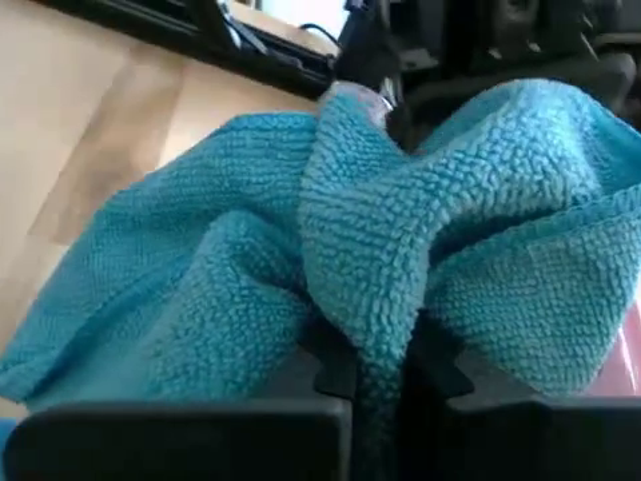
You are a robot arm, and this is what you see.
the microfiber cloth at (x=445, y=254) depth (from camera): 87 mm
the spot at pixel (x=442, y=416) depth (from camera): 56 mm
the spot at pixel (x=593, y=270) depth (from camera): 81 mm
